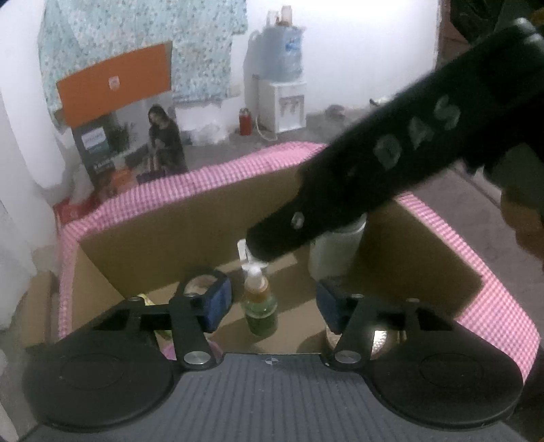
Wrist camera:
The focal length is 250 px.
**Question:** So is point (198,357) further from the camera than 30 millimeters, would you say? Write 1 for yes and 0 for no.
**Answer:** 1

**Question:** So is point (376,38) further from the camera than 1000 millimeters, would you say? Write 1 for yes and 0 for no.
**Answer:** 1

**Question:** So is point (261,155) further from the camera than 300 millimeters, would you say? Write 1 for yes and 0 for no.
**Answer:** 1

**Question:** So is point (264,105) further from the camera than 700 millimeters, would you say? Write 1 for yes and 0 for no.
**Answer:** 1

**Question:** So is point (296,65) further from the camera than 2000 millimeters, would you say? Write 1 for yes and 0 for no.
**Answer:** 0

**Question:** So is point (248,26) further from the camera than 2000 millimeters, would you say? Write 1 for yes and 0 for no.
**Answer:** 0

